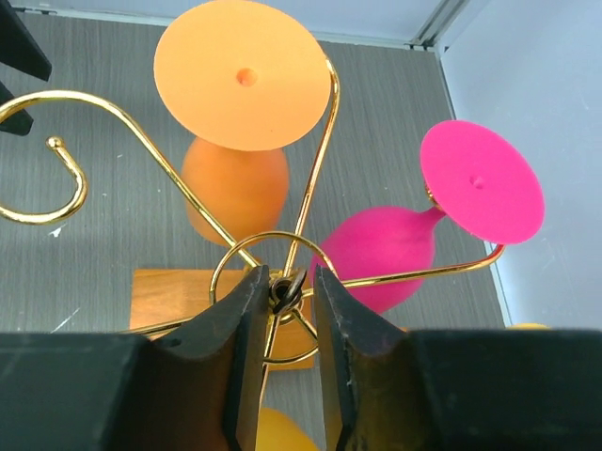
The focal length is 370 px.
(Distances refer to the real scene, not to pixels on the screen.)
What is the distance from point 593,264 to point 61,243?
64.6cm

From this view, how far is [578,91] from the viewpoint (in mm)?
459

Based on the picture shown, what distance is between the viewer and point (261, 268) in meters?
0.14

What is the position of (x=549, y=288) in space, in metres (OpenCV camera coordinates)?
(0.352, 0.082, 0.507)

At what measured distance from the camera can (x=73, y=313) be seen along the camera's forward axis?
0.42 meters

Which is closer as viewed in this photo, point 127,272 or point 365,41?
point 127,272

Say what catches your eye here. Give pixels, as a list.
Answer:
- orange glass [243, 75]
- pink glass [386, 254]

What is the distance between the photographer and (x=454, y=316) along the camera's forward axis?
53.4 centimetres

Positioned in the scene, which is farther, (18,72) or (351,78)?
(351,78)

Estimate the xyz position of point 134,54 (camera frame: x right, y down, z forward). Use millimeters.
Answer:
(-232, -252, 528)

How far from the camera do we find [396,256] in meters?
0.24

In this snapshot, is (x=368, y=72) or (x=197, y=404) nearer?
(x=197, y=404)

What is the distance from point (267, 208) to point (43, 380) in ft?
0.76

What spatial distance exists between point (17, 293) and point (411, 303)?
0.49 m

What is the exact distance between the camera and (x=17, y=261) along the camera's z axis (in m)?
0.42

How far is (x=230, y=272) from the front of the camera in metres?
0.45

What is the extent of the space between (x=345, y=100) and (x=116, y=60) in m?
0.34

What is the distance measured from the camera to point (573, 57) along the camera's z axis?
46.4cm
